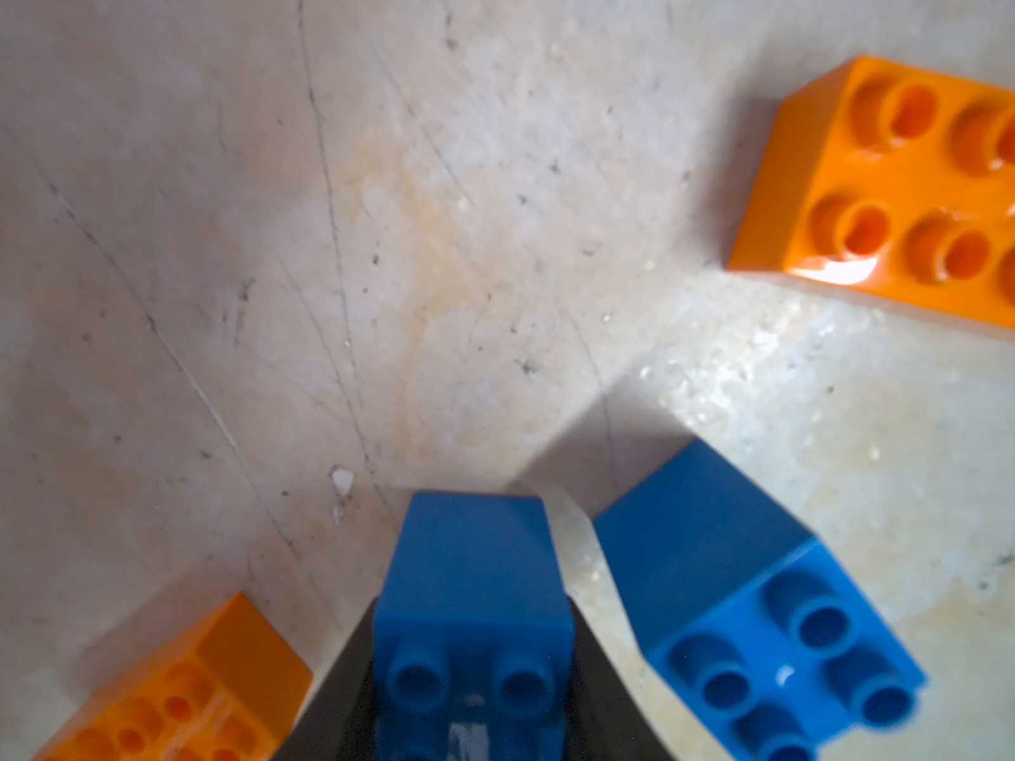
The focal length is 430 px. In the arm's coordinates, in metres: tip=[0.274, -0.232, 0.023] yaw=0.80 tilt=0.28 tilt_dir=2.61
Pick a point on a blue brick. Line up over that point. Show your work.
Blue brick: pixel (473, 612)
Where the gripper would land: (468, 617)
Offset right in the image ≈ 0.002 m
Offset up in the image ≈ 0.020 m
Image right, in the arm's axes = (cos(yaw), sin(yaw)) = (cos(0.80), sin(0.80)) = (0.697, 0.717)
Image up, in the arm's axes = (-sin(yaw), cos(yaw)) = (-0.717, 0.697)
Move = offset right × image right + offset up × image up = 0.002 × (0.697, 0.717) + 0.020 × (-0.717, 0.697) = (-0.013, 0.015) m
New position = tip + move = (0.274, -0.232) + (-0.013, 0.015) = (0.261, -0.217) m
Distance to move = √((-0.013)² + 0.015²) = 0.01985 m
Lined up before the move (within 0.02 m)? 0.01985 < 0.02, so yes
